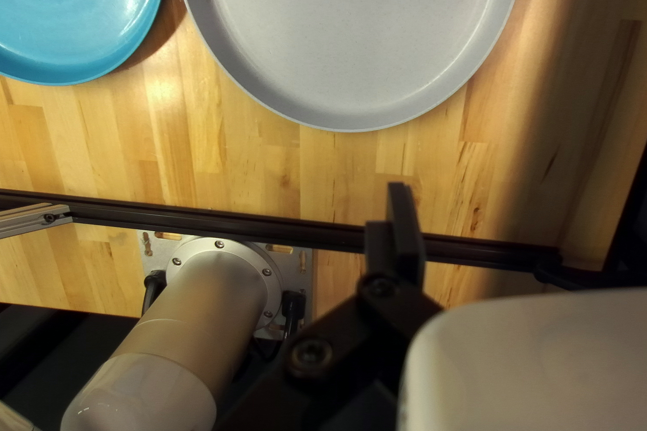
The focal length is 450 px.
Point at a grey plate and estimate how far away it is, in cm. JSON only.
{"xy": [350, 53], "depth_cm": 36.6}
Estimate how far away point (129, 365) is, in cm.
32.2
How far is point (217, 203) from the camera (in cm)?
45.1
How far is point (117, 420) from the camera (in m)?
0.302
